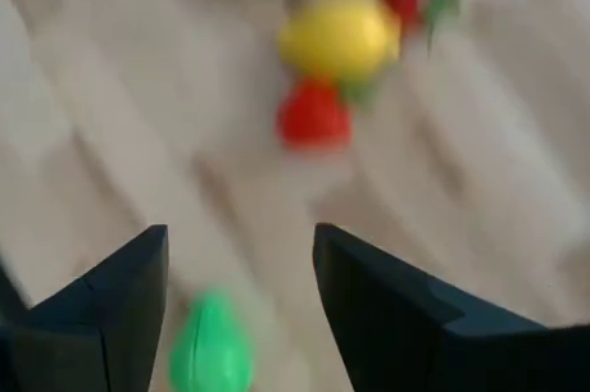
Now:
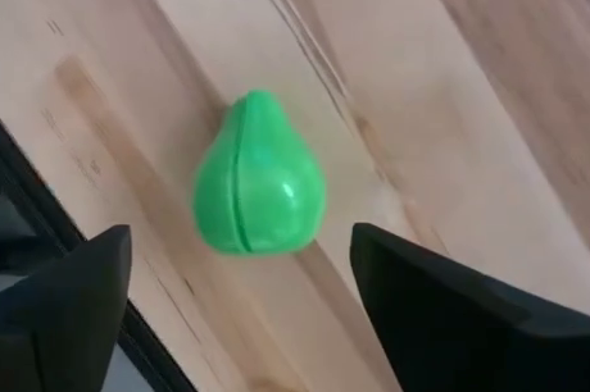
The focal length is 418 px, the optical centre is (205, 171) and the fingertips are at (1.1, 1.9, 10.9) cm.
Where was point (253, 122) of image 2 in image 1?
[208, 321]
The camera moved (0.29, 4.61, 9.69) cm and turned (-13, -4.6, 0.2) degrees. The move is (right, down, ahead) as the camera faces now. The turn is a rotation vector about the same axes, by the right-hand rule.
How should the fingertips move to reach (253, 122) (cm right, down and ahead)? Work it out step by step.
Same point in image 1: (208, 321)
Lens distortion: small
Without the rotation = (208, 321) rotated by (13, 4.6, -0.2) degrees = (241, 221)
Shift in y = 221 - 122 = 99 px
Pixels from centre = 221 - 171 = 50 px
Depth = (focal length * move down - pixels from centre * move ahead) / shift = (418 * 4.61 - 50 * 9.69) / 99 = (1926.98 - 484.5) / 99 = 1442.48 / 99 = 14.6 cm
Right of the camera = (x - centre x) * depth / focal length = (253 - 205) * 14.6 / 418 = 1.7 cm
Down from the camera = (y - centre y) * depth / focal length = (122 - 171) * 14.6 / 418 = -1.7 cm
From the fingertips = (right, down, depth) - fingertips = (1.7, -1.7, 14.6) - (1.1, 1.9, 10.9) = (0.6, -3.6, 3.7) cm
If I closed now, would that point be between the fingertips? no
